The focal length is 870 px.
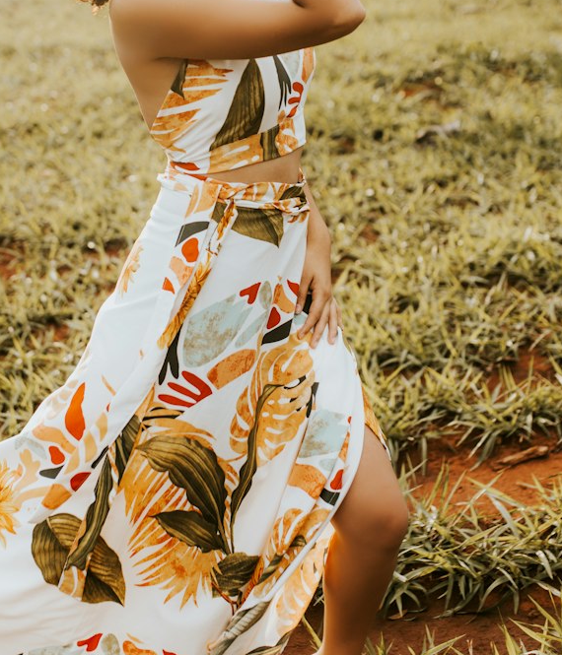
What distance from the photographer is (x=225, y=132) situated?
1.73 metres

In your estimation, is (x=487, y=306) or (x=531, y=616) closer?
(x=531, y=616)

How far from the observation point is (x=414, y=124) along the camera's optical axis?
552 cm

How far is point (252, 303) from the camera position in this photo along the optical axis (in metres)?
1.77

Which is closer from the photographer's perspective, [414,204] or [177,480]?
[177,480]

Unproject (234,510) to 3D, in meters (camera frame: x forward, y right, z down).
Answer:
(1.86, -0.10, 0.39)

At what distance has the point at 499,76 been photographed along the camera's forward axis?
6340 mm

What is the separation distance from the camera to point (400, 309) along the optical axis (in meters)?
3.66

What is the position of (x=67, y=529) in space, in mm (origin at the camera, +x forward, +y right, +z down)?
(1791, -441, 417)

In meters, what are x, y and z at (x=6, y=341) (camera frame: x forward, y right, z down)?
(3.56, -1.14, 0.06)

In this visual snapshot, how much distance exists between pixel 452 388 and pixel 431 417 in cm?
15

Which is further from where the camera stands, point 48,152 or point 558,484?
point 48,152

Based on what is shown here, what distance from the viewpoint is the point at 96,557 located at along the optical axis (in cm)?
181

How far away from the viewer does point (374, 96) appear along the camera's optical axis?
600 centimetres

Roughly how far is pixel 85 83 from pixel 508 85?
10.9 ft

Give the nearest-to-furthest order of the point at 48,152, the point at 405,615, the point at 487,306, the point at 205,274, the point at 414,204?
the point at 205,274, the point at 405,615, the point at 487,306, the point at 414,204, the point at 48,152

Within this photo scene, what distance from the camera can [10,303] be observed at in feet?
12.3

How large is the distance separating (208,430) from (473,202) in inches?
123

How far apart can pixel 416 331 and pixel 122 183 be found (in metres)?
2.23

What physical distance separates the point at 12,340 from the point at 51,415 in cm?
192

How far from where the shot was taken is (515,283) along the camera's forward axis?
3.76 m

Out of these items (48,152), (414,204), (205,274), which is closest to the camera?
(205,274)

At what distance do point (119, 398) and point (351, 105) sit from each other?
458cm
